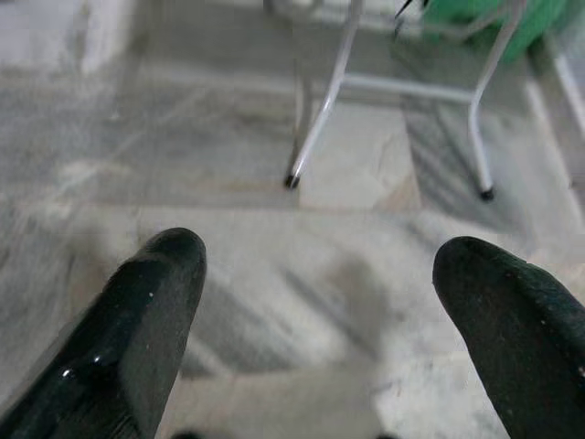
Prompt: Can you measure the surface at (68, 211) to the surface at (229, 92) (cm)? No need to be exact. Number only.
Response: 44

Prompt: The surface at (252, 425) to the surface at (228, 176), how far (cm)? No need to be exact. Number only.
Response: 49

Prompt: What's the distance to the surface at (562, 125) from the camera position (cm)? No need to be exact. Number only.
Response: 108

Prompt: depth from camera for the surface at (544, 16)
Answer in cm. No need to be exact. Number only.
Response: 104

